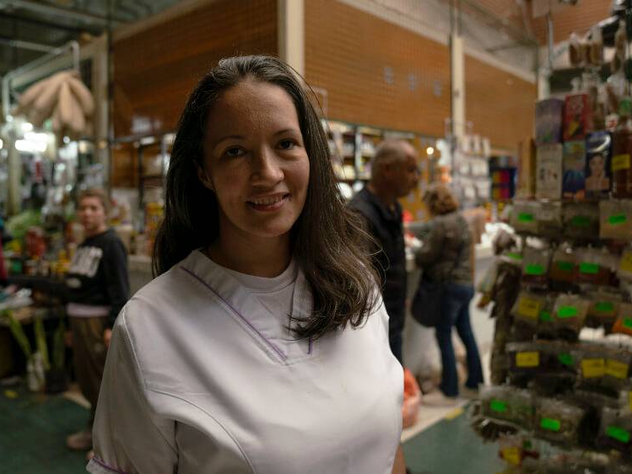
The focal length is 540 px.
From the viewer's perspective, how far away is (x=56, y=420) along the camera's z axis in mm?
3887

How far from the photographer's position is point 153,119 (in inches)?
190

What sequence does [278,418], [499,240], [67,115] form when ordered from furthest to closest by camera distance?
[67,115] → [499,240] → [278,418]

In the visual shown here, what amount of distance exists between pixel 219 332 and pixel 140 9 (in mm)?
8001

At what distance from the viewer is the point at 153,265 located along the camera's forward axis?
121 cm

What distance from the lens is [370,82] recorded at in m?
4.78

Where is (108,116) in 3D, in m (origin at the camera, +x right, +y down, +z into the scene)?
(-2.07, -1.20, 5.32)

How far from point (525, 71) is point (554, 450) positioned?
6437 millimetres

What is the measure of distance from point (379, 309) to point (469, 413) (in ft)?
6.03

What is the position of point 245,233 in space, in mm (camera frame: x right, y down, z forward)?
(-140, -8, 1072)

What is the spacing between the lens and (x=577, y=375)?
255 centimetres

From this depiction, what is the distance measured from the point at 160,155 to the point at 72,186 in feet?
4.18

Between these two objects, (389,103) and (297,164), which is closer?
(297,164)

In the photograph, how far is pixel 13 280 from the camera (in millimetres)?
4850

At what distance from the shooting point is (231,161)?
100 cm

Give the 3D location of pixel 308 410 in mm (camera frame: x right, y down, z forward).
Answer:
(-14, 310, 965)

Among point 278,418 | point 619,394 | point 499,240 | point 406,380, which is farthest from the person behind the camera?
point 406,380

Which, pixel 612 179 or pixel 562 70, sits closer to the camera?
pixel 612 179

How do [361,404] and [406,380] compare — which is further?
[406,380]

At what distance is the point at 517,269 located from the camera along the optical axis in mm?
2844

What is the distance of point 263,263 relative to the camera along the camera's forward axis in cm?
111

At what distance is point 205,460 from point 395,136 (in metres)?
4.92

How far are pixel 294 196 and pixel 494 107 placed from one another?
6.79 metres
